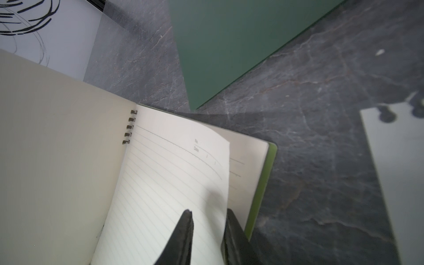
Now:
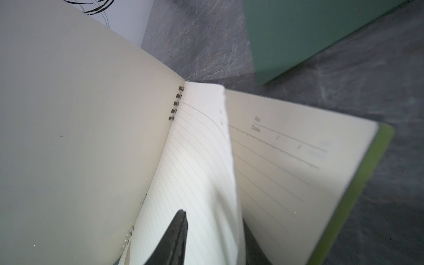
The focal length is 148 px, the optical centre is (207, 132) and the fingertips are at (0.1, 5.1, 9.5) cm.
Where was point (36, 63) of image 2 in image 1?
out of view
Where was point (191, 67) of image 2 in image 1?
[140, 94]
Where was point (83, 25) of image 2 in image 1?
[26, 70]
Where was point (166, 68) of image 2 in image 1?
[115, 96]
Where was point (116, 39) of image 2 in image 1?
[59, 77]
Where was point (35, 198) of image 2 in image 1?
out of view
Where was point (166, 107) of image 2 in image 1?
[119, 132]
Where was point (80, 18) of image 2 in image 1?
[23, 64]
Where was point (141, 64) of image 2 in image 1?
[88, 96]
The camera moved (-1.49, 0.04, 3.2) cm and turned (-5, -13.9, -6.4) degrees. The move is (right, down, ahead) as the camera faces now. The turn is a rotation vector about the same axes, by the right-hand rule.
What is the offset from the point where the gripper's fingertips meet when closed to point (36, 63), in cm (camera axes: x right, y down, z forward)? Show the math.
In image 1: out of view, so can't triangulate
Estimated depth ≈ 9.7 cm
Right of the camera ≈ -11.3 cm
Down from the camera ≈ -4.2 cm
From the fingertips = (right, down, depth) − fingertips = (-11.3, -4.2, 9.7) − (0.1, 5.1, 9.5) = (-11.4, -9.3, 0.2) cm
Would closing now pinch that exact spot? no
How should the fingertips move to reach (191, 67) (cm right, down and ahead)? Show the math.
In image 1: (140, 94)
Lens distortion: small, but non-square pixels can throw off triangulation
Estimated depth ≈ 19.5 cm
Right of the camera ≈ -2.1 cm
Down from the camera ≈ -7.9 cm
From the fingertips = (right, down, depth) − fingertips = (-2.1, -7.9, 19.5) − (0.1, 5.1, 9.5) = (-2.2, -13.0, 10.0) cm
Would closing now pinch that exact spot? no
